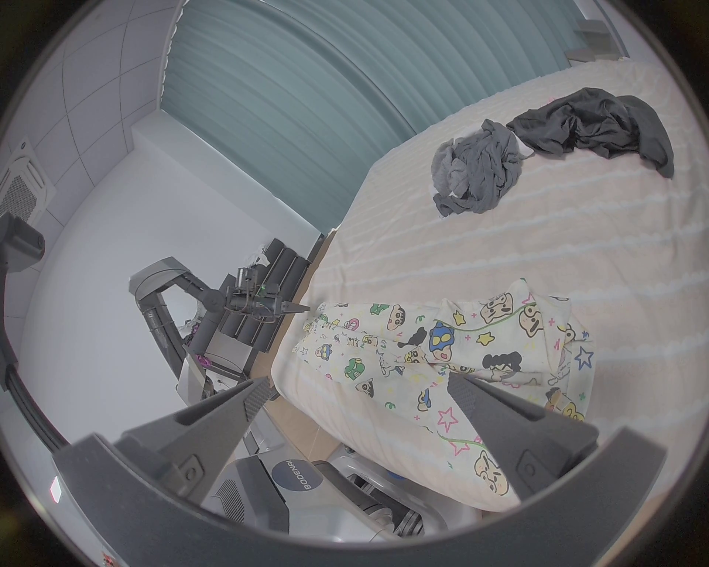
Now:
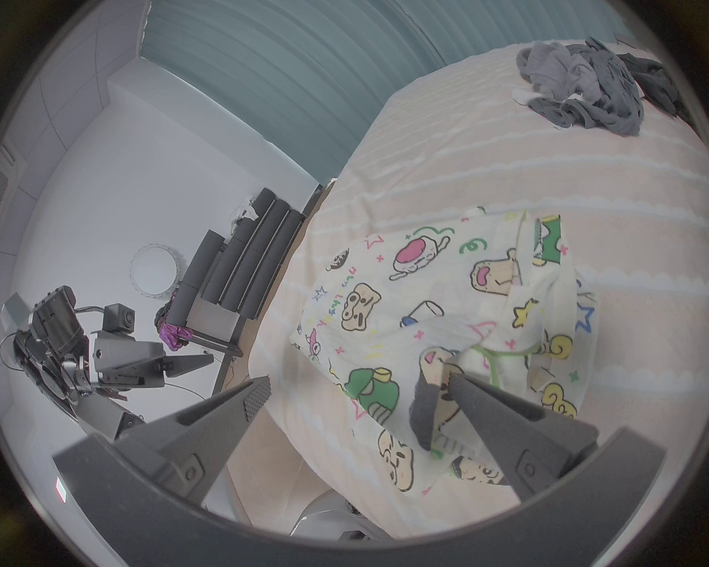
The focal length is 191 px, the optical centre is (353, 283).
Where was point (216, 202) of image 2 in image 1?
[234, 250]
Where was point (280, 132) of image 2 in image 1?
[286, 190]
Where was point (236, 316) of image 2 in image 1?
[249, 348]
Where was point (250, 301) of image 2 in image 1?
[262, 336]
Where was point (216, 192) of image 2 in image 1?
[233, 242]
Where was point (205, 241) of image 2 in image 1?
[225, 283]
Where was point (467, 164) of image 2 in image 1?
[389, 249]
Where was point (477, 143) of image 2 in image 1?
[398, 233]
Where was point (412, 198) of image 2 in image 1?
[363, 269]
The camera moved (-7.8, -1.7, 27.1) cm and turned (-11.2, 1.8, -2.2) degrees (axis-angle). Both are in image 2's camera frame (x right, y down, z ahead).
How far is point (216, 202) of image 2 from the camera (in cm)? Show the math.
Same point in image 1: (234, 250)
Lens distortion: too large to triangulate
Estimated depth ≈ 145.5 cm
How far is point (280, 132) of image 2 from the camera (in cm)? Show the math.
Same point in image 1: (286, 190)
Lens distortion: too large to triangulate
Estimated depth ≈ 152.6 cm
